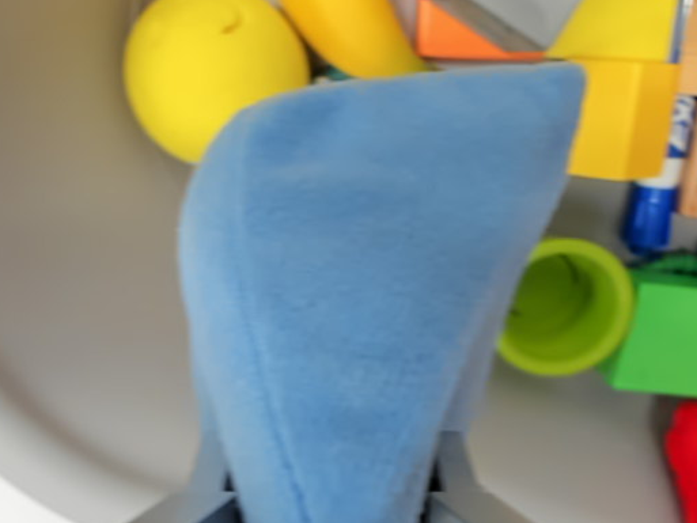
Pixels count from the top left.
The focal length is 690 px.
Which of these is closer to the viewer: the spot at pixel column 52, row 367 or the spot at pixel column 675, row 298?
the spot at pixel column 52, row 367
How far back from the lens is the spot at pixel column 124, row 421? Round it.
21 centimeters
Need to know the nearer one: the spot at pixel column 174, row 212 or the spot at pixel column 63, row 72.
the spot at pixel column 63, row 72
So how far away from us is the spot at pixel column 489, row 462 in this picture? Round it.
26 centimeters
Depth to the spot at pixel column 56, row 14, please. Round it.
20 centimeters
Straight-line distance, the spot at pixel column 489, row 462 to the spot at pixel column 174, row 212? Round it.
15 centimeters
